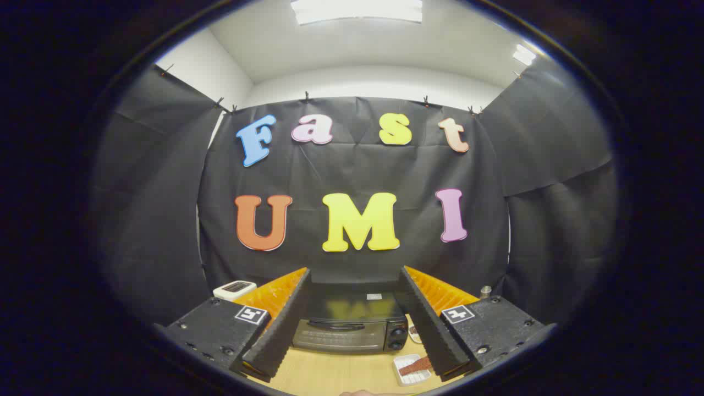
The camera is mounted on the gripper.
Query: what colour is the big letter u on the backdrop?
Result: the letter u is orange-red.
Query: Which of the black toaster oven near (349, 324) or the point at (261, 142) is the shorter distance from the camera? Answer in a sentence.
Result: In the comparison between the black toaster oven near (349, 324) and the point at (261, 142), the closer to the camera is the black toaster oven near (349, 324).
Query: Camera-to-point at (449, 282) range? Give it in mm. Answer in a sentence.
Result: From where the picture was taken, the point at (449, 282) is about 691 mm away.
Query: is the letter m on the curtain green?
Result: no, the letter m is yellow, not green.
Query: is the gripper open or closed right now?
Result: the gripper is open, with a wide gap between its two jaws.
